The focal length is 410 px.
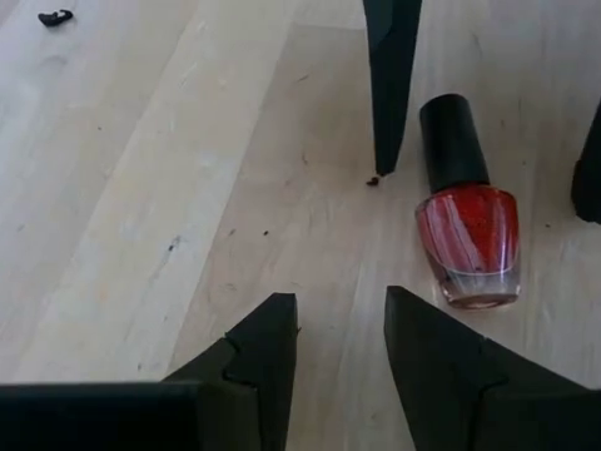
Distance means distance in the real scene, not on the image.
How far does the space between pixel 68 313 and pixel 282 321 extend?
81 mm

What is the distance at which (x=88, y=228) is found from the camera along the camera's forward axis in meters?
0.137

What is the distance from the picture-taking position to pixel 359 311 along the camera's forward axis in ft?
0.372

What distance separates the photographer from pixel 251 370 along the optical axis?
0.062m

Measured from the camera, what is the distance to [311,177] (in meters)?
0.133

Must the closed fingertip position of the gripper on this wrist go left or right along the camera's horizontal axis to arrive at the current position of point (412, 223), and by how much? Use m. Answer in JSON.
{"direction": "right", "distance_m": 0.023}

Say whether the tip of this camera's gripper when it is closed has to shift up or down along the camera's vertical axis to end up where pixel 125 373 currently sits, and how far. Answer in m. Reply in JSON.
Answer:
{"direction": "down", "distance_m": 0.022}

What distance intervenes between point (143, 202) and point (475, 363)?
11.4 cm

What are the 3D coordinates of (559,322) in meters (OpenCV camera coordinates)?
(0.068, 0.026, 0.105)

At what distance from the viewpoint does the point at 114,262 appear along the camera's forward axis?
5.12 inches

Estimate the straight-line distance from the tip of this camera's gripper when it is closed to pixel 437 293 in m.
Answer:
0.028

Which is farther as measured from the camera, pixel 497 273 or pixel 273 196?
pixel 273 196

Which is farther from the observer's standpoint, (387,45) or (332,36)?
(332,36)

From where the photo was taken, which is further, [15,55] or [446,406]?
[15,55]

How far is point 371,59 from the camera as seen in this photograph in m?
0.104

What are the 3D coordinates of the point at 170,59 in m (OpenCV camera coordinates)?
(-0.053, -0.067, 0.165)

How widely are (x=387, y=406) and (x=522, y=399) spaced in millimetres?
58

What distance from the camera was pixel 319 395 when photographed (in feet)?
0.347

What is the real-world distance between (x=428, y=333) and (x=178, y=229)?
0.087 meters

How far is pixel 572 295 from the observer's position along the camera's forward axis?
108mm

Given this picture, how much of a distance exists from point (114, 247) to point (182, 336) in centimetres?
3.9

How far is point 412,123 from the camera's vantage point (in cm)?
13.7

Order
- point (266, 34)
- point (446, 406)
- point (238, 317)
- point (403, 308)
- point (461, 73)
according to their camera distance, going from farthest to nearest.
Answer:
point (266, 34)
point (461, 73)
point (238, 317)
point (403, 308)
point (446, 406)

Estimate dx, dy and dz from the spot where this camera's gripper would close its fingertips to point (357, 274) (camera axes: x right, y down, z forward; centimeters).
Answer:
(0.6, -0.6, 0.8)

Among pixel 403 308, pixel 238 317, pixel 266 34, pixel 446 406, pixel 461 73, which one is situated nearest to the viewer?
pixel 446 406

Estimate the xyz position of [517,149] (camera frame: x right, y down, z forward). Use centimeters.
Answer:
(6.9, -2.4, 12.8)

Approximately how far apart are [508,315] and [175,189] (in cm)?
10.9
